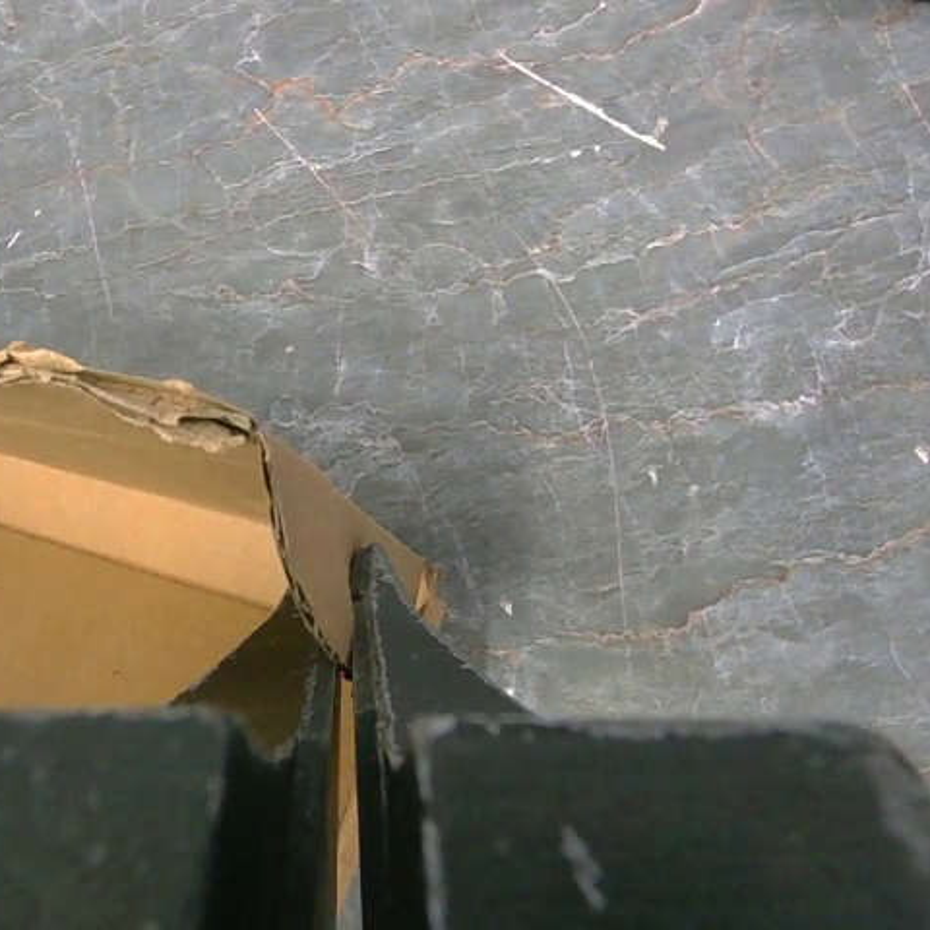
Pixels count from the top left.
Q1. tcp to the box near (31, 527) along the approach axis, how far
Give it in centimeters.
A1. Estimated 7.2 centimeters.

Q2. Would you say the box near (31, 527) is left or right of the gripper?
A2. Left, as far as I can tell.

